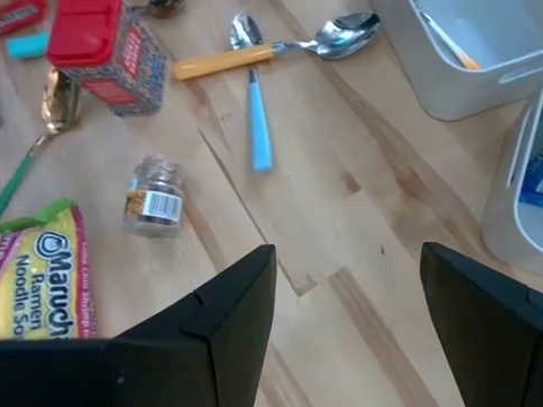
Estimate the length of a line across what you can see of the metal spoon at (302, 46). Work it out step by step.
Physical size ~ 17.7 cm
Edges: (189, 78), (379, 26)
Size in pixels = sqrt((379 - 189)**2 + (78 - 26)**2) = 197 px
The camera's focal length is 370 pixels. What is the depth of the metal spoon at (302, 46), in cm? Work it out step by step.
Depth = focal length * physical size / size in pixels = 370 * 17.7 / 197 = 33.2 cm
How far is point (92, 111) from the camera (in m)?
0.34
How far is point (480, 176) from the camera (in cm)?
29.2
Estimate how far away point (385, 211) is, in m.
0.29
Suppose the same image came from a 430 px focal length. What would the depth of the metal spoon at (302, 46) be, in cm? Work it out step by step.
Depth = focal length * physical size / size in pixels = 430 * 17.7 / 197 = 38.6 cm
